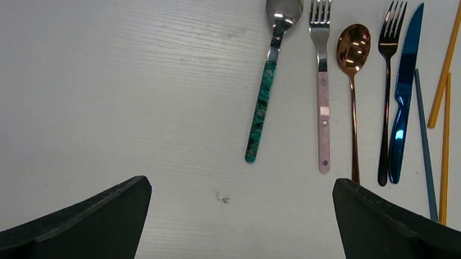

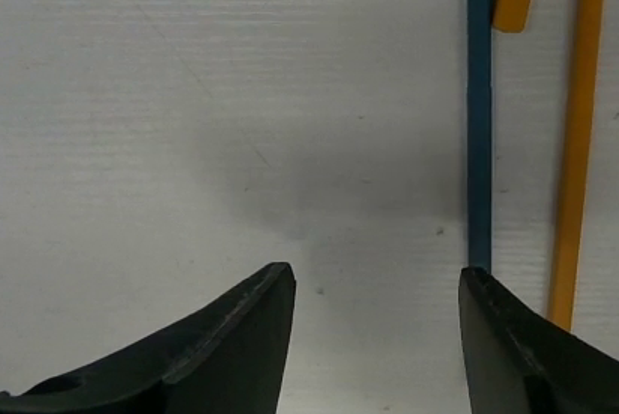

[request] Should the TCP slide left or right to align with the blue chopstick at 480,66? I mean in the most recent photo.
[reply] right
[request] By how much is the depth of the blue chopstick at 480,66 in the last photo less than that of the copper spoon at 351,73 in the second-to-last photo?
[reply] 233 mm
